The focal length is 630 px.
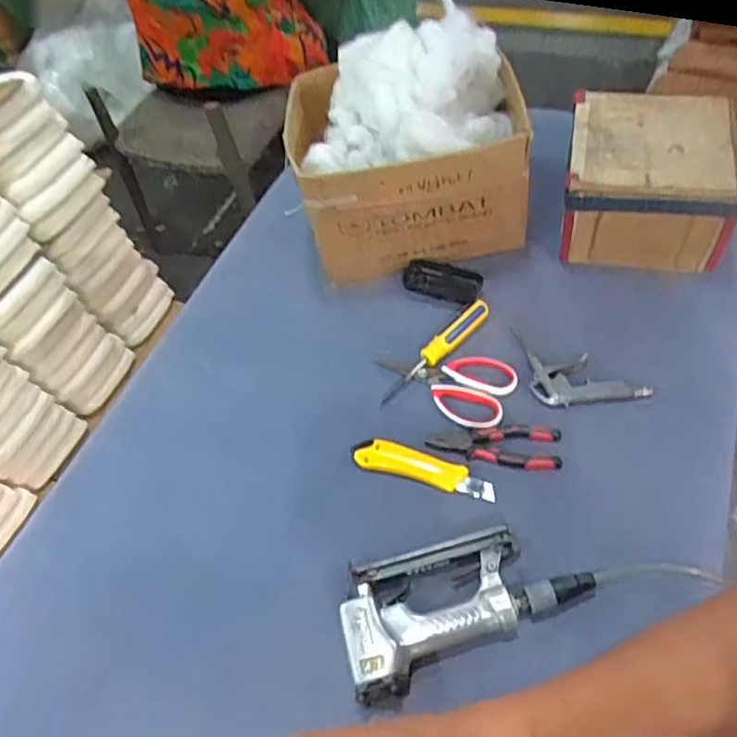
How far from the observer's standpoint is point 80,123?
2.40 m

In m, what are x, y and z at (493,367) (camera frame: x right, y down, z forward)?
(0.159, -0.001, 0.796)

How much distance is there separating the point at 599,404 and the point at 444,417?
187 mm

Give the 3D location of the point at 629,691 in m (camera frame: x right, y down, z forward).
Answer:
(0.126, 0.156, 0.299)

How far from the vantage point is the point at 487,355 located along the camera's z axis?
0.81 meters

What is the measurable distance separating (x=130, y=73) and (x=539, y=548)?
248.3cm

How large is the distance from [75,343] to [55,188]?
398 millimetres

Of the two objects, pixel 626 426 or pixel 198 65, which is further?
pixel 198 65

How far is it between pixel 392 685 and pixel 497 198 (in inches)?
22.64

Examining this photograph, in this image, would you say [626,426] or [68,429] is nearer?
[626,426]

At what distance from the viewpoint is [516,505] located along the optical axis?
2.262ft

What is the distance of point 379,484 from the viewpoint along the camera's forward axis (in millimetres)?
743

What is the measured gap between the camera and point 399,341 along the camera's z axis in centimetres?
84.4

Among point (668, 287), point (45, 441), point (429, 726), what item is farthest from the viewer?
point (45, 441)

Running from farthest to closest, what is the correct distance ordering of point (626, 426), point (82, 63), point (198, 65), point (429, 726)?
point (82, 63)
point (198, 65)
point (626, 426)
point (429, 726)

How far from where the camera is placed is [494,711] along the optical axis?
277 millimetres

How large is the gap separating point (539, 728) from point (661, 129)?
2.428 ft

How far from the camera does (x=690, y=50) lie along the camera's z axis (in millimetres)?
1354

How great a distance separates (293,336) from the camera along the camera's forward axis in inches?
34.61

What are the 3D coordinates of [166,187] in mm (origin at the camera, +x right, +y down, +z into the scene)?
(-791, -707, 2503)

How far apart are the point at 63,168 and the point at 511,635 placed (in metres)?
1.30

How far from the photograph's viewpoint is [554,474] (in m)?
0.71

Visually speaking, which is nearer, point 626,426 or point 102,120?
point 626,426
